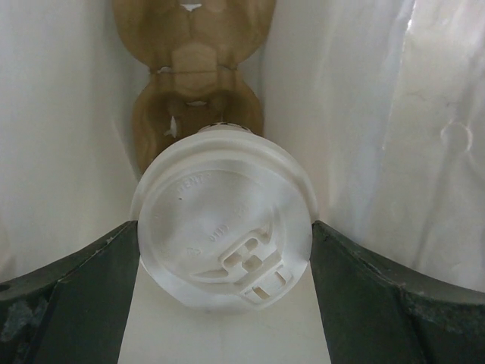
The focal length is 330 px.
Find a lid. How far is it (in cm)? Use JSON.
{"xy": [223, 206], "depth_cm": 13.6}
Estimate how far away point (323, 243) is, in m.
0.12
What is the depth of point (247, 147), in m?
0.13
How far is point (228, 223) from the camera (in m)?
0.14
